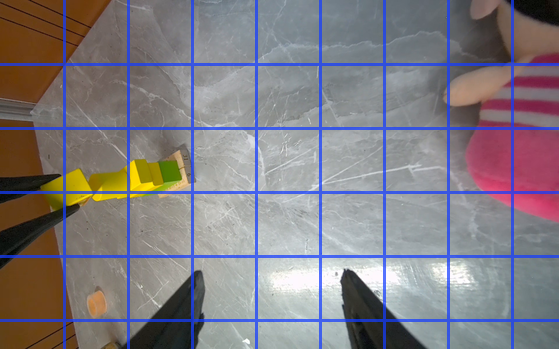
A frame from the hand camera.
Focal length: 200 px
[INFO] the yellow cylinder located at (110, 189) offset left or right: 18.7 centimeters left
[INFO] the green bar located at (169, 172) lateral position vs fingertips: 14.3 centimeters left
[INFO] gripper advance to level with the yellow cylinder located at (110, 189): 13.4 centimeters
